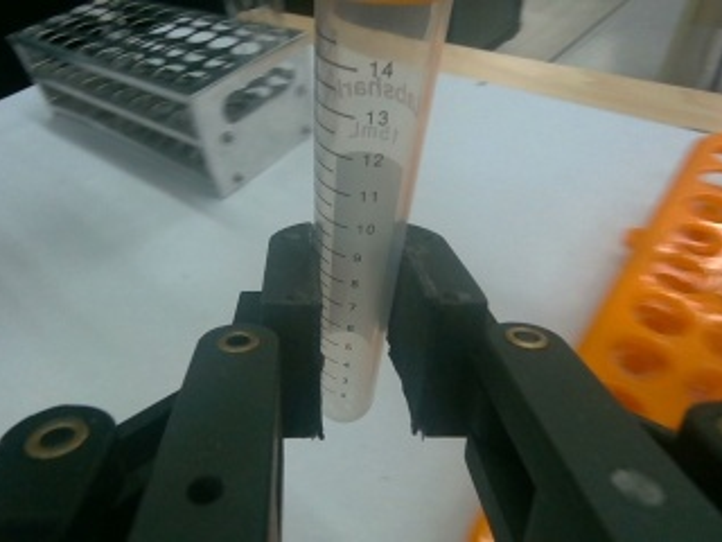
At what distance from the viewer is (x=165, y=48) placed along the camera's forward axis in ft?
1.05

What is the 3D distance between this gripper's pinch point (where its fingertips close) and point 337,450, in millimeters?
109

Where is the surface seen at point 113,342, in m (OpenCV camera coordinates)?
(-0.128, 0.037, 0.243)

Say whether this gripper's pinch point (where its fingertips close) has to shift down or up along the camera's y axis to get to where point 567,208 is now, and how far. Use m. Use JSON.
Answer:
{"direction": "up", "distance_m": 0.042}

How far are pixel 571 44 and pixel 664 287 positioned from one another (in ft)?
7.24

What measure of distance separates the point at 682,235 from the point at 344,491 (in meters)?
0.17

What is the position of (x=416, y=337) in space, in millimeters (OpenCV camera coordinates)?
(9, 11, 84)

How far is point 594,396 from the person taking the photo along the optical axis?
64 mm

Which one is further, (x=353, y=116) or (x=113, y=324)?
(x=113, y=324)

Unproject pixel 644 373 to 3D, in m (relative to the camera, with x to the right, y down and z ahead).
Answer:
(0.089, 0.032, 0.163)

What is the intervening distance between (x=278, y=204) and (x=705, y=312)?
8.88 inches

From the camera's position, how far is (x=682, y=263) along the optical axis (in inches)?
7.65

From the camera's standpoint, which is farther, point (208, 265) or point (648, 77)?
point (648, 77)

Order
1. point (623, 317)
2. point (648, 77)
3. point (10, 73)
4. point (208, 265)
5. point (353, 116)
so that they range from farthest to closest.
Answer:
1. point (648, 77)
2. point (10, 73)
3. point (208, 265)
4. point (623, 317)
5. point (353, 116)

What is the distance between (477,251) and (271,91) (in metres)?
0.17

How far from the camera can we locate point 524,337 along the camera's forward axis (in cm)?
7.6

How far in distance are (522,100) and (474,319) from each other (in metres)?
0.35

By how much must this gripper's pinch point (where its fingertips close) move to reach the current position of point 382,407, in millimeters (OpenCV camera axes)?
(10, 52, 99)

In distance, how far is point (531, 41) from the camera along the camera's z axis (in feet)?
6.88

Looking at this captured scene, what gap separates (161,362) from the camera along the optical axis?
0.23 m

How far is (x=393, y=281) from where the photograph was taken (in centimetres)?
9.0

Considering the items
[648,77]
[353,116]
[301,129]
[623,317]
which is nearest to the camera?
[353,116]

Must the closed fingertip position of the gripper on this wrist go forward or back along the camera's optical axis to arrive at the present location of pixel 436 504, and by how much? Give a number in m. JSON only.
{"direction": "forward", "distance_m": 0.071}

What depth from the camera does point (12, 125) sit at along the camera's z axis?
16.50 inches

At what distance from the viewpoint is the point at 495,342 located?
0.07 metres

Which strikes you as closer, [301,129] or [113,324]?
[113,324]

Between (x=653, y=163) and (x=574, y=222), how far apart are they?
0.257ft
